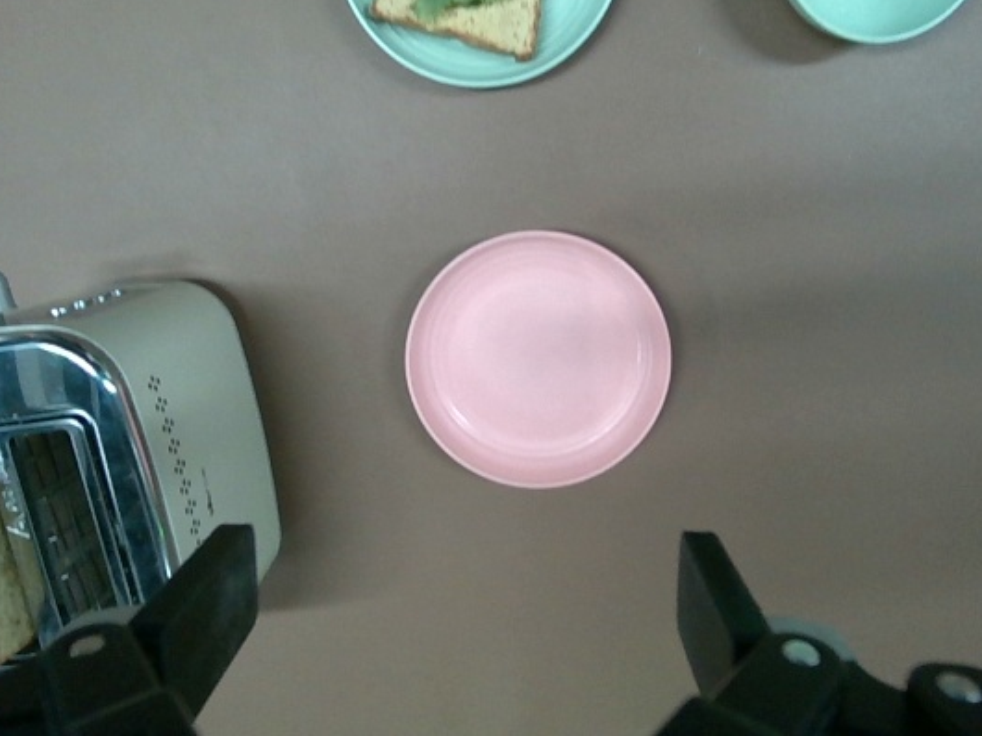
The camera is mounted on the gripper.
Input: Check whether the camera can see a toaster.
Output: yes
Input: In this wrist-cam shot, is the pink plate @ [538, 358] right of the fingers? It may not be in the frame, in which case answer "can't see it".
Output: yes
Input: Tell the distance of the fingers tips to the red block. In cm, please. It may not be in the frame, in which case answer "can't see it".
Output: can't see it
